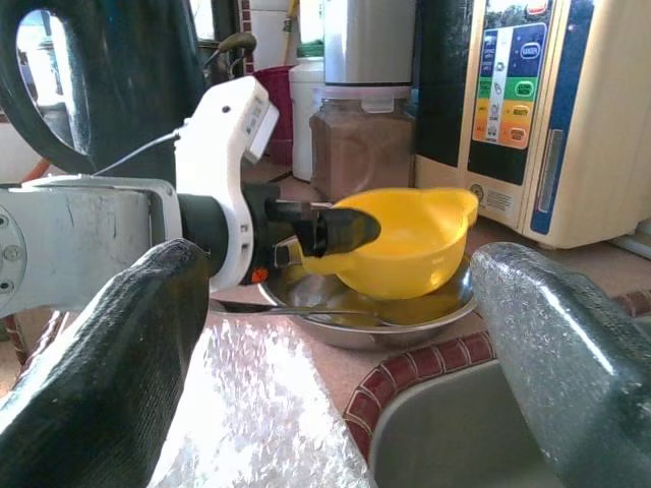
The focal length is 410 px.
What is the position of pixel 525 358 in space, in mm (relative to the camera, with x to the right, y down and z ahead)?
(38, 23, 75)

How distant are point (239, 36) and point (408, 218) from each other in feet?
1.444

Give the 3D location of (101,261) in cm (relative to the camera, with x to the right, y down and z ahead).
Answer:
(-9.0, 1.0, 16.4)

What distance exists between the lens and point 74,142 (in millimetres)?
436

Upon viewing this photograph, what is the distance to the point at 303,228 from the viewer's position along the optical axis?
0.779 feet

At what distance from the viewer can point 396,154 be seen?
0.489 meters

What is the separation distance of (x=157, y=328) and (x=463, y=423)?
0.262m

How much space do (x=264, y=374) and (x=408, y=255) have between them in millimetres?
115

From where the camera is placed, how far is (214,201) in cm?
21.2

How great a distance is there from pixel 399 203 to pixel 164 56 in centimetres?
28.9

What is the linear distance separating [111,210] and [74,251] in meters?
0.021

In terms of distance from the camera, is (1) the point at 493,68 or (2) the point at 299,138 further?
(2) the point at 299,138

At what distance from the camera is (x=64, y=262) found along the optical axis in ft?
0.515

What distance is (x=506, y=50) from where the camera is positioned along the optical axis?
1.163 feet

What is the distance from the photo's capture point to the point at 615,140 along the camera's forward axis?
0.320 meters

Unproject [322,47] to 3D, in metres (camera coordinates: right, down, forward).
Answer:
(0.001, -0.265, 0.564)

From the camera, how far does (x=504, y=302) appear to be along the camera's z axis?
82 millimetres

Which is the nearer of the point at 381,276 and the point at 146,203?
the point at 146,203

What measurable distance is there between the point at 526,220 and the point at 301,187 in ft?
1.105

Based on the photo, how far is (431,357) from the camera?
25.6cm

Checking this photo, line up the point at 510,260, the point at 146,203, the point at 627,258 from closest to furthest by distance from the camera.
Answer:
the point at 510,260, the point at 146,203, the point at 627,258

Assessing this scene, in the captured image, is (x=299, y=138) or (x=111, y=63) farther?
(x=299, y=138)

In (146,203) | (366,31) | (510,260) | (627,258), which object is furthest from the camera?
(366,31)
